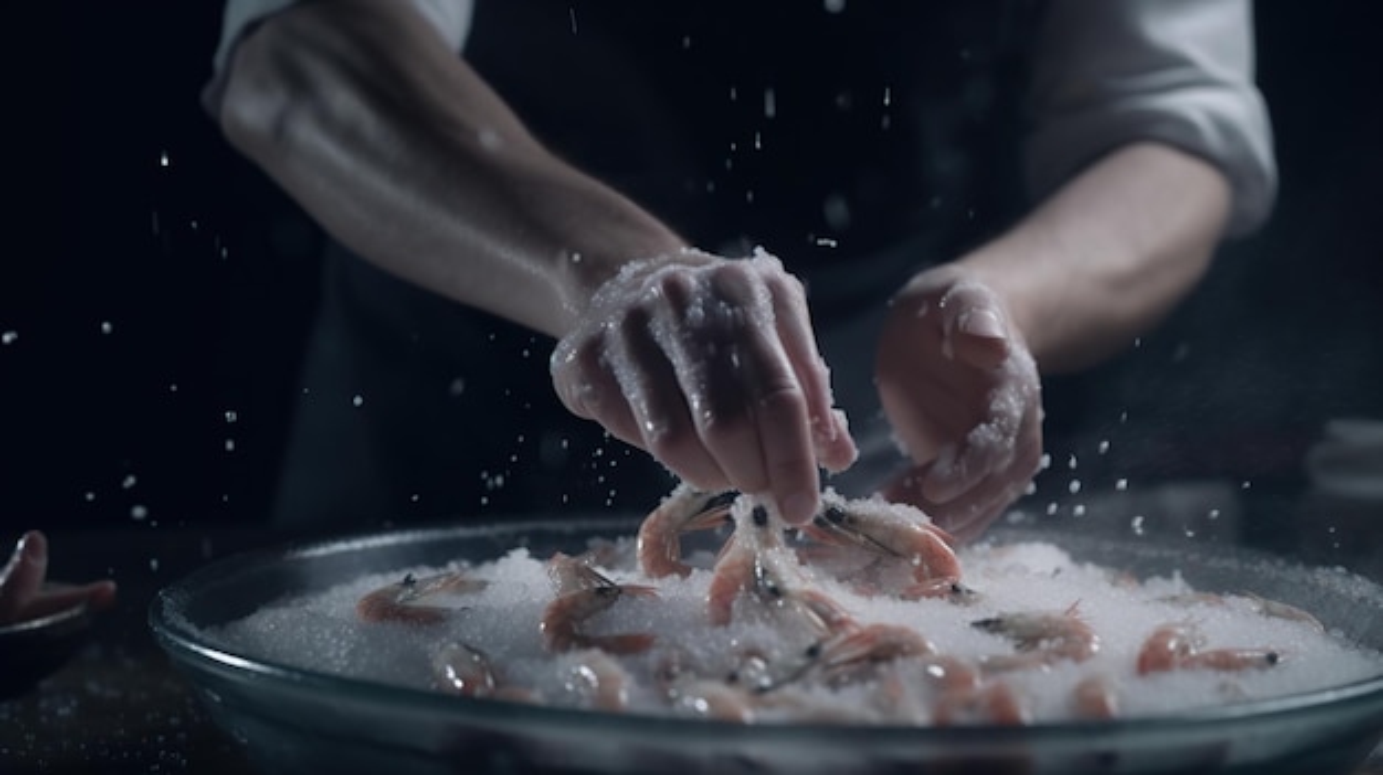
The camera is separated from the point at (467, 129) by 110.0cm.
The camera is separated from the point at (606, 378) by 77.7cm.
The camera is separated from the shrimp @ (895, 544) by 81.7cm.
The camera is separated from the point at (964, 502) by 95.6cm.
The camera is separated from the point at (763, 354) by 74.1cm.
